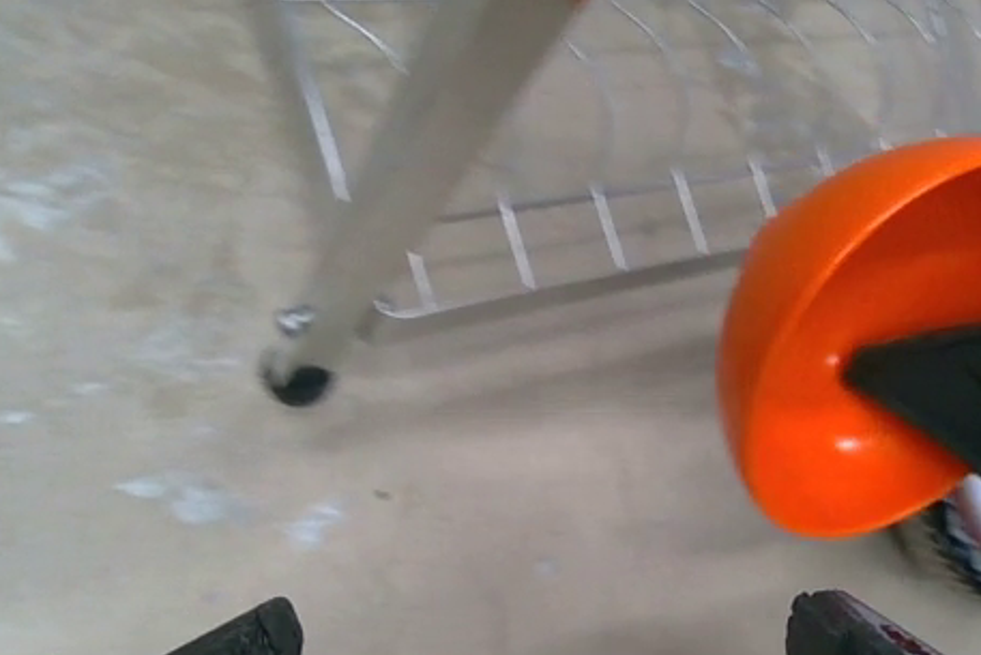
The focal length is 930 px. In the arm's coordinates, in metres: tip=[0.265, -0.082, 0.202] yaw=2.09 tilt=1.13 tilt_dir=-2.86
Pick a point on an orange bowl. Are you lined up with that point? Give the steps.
Orange bowl: pixel (945, 237)
Where the gripper would land, going straight down: (330, 650)
Gap right in the picture ≈ 0.119 m
Gap up in the picture ≈ 0.103 m
Picture right, in the arm's axes = (cos(yaw), sin(yaw)) = (cos(2.09), sin(2.09)) = (-0.496, 0.868)
Picture up, in the arm's axes = (-sin(yaw), cos(yaw)) = (-0.868, -0.496)
Move = gap right * picture right + gap up * picture up = 0.119 * (-0.496, 0.868) + 0.103 * (-0.868, -0.496) = (-0.148, 0.052) m
New position = tip + move = (0.265, -0.082) + (-0.148, 0.052) = (0.117, -0.030) m
Distance to move = sqrt((-0.148)^2 + 0.052^2) = 0.157 m
Lined up (within 0.02 m)? 0.157 >= 0.02, so no
